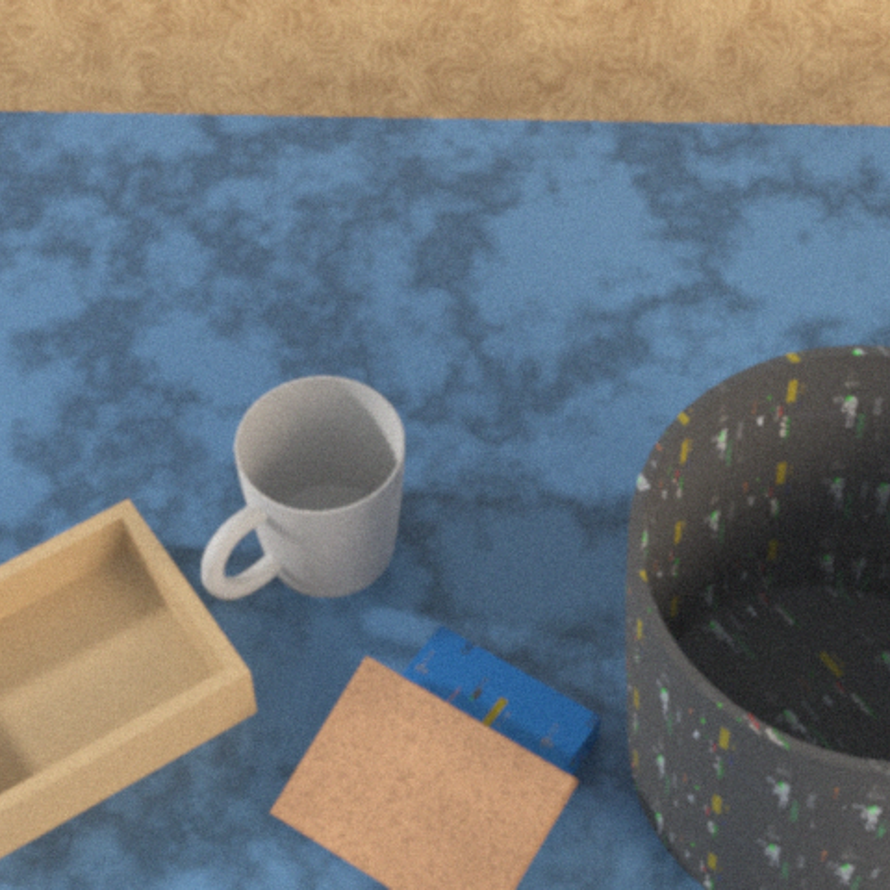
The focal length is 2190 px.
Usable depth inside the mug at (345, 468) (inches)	3.0 inches
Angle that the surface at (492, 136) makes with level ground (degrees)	0°
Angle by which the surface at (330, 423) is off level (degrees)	85°
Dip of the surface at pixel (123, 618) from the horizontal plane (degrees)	0°
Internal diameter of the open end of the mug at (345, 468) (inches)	3.0 inches
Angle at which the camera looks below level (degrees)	54°
